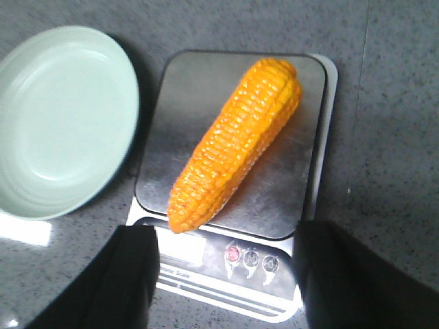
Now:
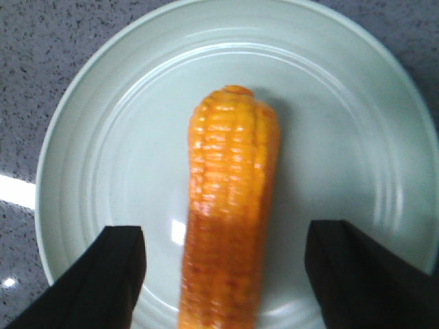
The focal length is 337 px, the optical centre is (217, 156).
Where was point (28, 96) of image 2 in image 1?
out of view
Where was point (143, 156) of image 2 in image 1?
[32, 112]
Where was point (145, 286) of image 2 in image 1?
[30, 177]
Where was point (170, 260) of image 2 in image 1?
[43, 162]
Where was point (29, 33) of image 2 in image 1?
out of view
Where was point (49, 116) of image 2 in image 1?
out of view
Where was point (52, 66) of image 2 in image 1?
out of view
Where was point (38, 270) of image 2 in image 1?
out of view
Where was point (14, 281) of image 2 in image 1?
out of view
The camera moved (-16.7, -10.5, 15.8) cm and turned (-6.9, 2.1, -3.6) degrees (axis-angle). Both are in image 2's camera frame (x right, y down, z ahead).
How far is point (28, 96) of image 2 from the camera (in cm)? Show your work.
In image 1: out of view, so can't triangulate
Depth ≈ 23.0 cm
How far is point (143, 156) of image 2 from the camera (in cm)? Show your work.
In image 1: (32, 112)
Lens distortion: small
Corrected for the turn = (32, 112) rotated by (6.9, -2.1, 3.6) degrees = (15, 56)
Parallax in x = 15 - 143 = -128 px
Pixels from centre = 15 - 217 = -202 px
Depth = (focal length · move right - pixels from centre · move ahead) / parallax = (337 · (-16.7) - (-202) · 15.8) / (-128) = (-5627.9 - (-3191.6)) / (-128) = -2436.3 / (-128) = 19.0 cm
